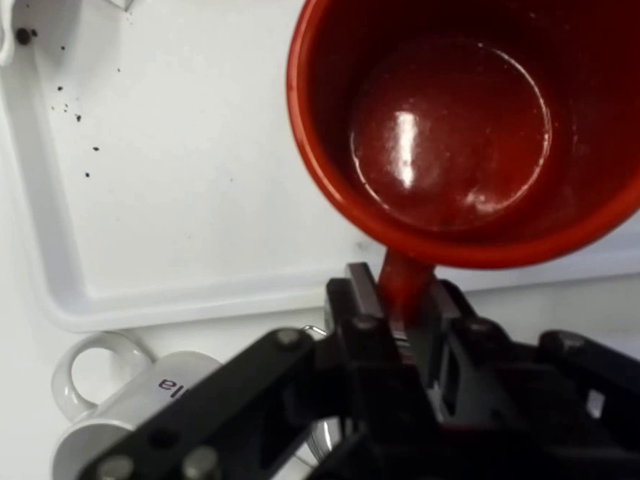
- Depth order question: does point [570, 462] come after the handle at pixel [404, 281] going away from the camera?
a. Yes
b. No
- b
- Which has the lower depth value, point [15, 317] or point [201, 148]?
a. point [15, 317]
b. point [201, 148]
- b
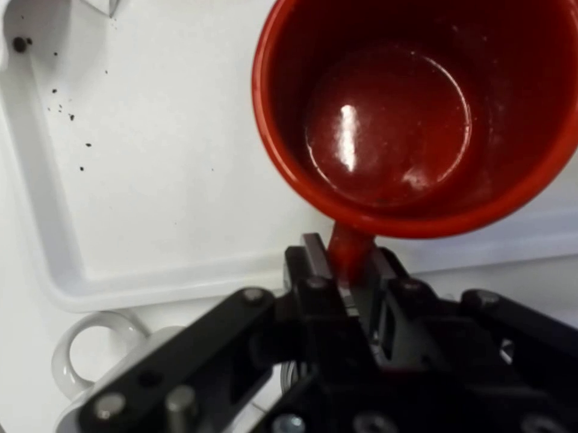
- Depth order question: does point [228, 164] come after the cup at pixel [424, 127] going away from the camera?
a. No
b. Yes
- b
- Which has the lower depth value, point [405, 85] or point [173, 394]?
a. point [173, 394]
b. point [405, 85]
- a
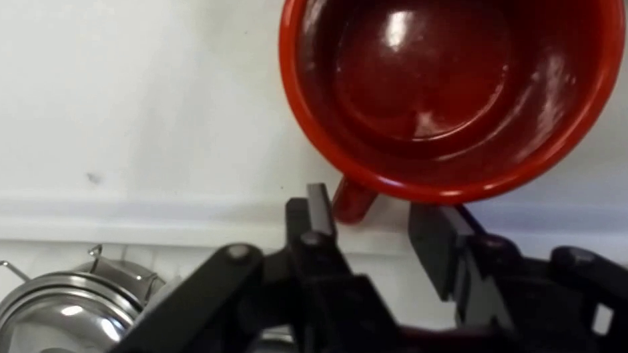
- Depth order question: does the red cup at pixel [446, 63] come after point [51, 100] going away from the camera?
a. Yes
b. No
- b
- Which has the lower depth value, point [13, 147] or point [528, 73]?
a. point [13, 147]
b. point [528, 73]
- b
